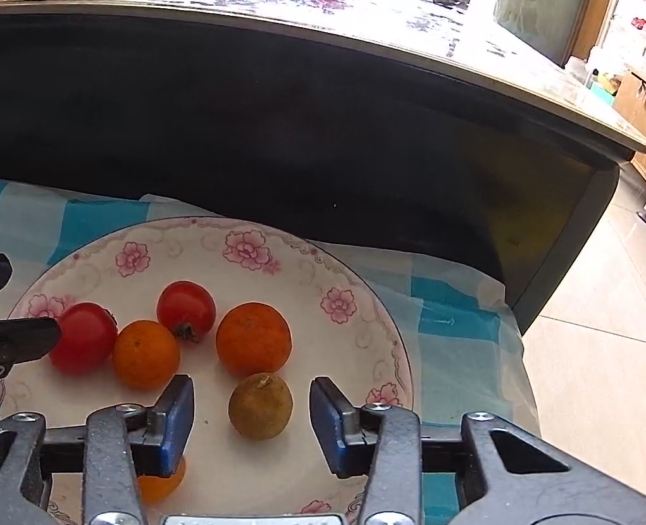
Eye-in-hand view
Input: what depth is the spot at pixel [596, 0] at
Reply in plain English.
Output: Measured from the camera, the spot at pixel [596, 0] is 74.2 inches away.
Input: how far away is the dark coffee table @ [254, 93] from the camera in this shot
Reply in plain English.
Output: From the look of it, the dark coffee table @ [254, 93] is 8.9 inches from the camera.
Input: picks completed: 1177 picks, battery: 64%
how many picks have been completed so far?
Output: 1177 picks have been completed.
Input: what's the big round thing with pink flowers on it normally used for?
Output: serving or holding food
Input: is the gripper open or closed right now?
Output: The gripper is open.
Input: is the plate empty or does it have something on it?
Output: The plate has several small round fruits on it.
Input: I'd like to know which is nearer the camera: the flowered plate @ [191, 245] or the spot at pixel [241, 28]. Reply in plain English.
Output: From the camera's viewpoint, the closer of the flowered plate @ [191, 245] and the spot at pixel [241, 28] is the spot at pixel [241, 28].
